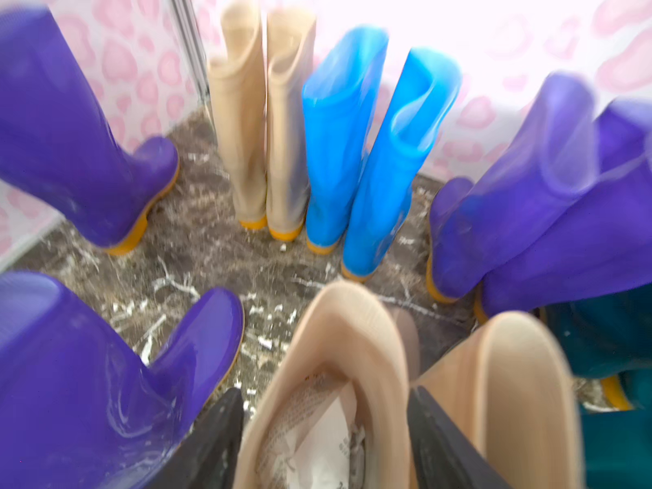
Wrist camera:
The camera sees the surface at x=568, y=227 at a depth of 10.9 in.
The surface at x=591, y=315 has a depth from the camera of 13.5 in.
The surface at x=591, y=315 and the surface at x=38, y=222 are 35.5 in apart.
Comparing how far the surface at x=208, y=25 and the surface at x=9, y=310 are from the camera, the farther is the surface at x=208, y=25.
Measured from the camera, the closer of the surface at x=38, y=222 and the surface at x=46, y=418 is the surface at x=46, y=418.
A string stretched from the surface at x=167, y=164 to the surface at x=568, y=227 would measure 23.7 in.
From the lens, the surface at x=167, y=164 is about 20.0 in away.
